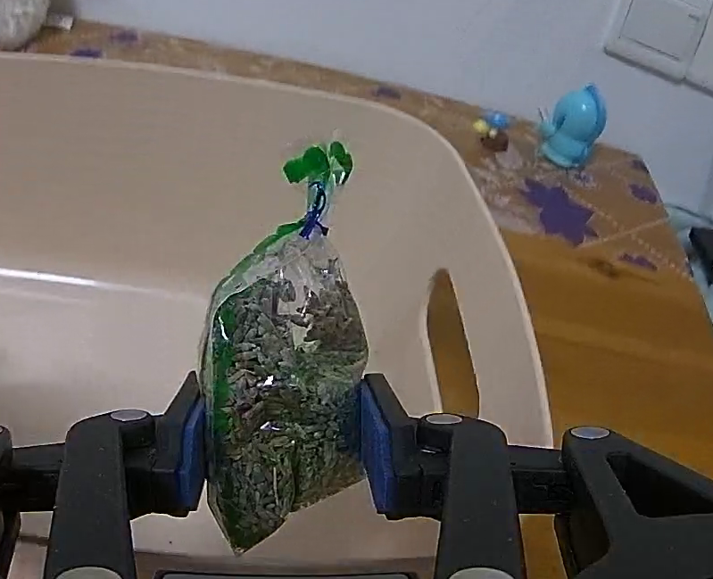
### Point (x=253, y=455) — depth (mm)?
It's 121 millimetres away.

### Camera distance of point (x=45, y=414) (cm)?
About 25.6 centimetres.

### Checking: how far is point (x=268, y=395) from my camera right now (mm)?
122 millimetres or so.

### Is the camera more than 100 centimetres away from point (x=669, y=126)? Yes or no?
no

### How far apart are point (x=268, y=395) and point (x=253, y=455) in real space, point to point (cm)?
Around 1.2 centimetres.

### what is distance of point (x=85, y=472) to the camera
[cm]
Somewhere near 7.9 centimetres.

